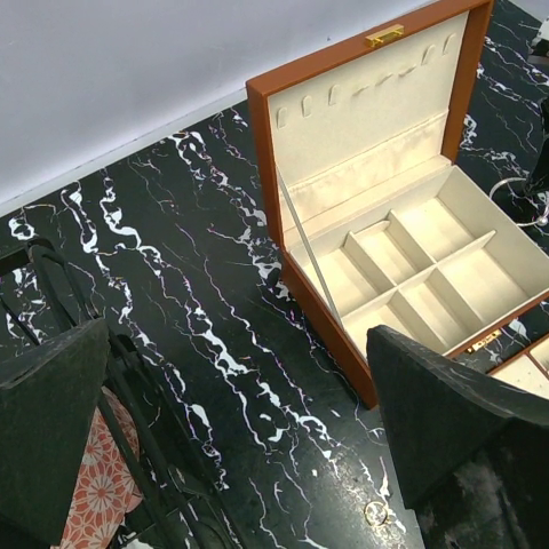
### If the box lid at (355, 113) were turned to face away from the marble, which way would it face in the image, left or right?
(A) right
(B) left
A

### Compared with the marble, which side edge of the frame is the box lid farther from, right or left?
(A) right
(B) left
B

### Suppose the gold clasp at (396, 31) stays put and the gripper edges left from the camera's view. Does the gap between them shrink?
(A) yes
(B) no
B

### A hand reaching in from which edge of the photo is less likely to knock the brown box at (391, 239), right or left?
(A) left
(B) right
A

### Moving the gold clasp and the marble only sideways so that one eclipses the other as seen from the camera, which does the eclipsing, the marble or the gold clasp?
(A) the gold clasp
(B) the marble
A

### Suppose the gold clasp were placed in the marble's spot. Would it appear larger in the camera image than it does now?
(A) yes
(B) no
B

